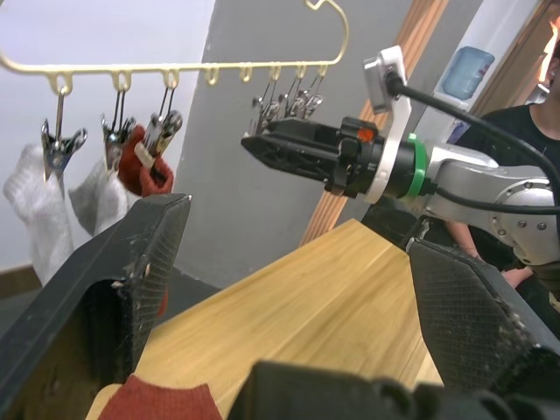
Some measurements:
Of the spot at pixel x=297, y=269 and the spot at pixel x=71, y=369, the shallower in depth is the spot at pixel x=71, y=369.
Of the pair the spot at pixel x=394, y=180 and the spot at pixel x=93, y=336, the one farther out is the spot at pixel x=394, y=180.
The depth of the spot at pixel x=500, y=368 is seven centimetres.
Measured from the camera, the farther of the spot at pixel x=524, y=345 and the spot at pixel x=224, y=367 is the spot at pixel x=224, y=367.
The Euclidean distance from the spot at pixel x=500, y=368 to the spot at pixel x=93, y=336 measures eight centimetres.
